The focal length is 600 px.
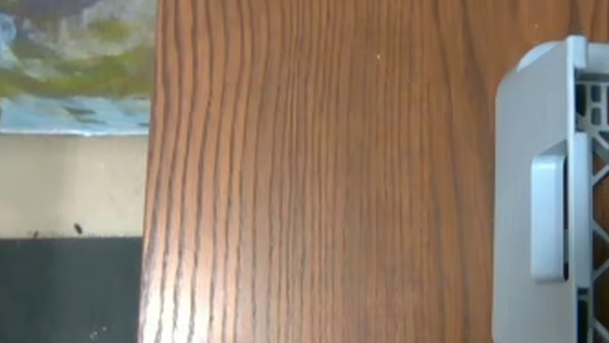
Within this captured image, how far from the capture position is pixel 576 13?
0.375 m

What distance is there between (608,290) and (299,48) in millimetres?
232

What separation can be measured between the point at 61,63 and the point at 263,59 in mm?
599

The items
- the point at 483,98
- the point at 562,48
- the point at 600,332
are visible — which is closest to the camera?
the point at 562,48

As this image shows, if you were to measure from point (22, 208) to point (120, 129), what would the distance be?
301mm

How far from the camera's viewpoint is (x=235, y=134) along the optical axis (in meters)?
0.369

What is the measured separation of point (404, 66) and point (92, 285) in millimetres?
1088

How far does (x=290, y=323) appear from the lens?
1.116 feet

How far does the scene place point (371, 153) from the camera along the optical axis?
361 mm

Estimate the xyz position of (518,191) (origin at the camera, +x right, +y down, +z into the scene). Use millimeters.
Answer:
(110, 11, 306)

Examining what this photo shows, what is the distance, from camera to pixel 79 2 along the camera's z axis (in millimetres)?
708

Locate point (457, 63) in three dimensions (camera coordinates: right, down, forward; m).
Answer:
(0.095, -0.067, 0.372)

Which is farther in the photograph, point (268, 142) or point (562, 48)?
point (268, 142)

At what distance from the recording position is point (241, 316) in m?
0.342

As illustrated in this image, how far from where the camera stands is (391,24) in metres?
0.380

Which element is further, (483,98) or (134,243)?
(134,243)

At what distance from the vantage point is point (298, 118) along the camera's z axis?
0.369m

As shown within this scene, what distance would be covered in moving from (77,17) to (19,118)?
0.468 m

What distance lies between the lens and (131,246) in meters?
1.294

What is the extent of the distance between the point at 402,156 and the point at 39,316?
114.7 cm

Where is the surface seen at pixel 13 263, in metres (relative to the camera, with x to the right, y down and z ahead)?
(-0.635, 0.201, 1.295)

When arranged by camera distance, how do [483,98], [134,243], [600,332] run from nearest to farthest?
1. [600,332]
2. [483,98]
3. [134,243]

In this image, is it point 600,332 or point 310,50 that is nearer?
point 600,332
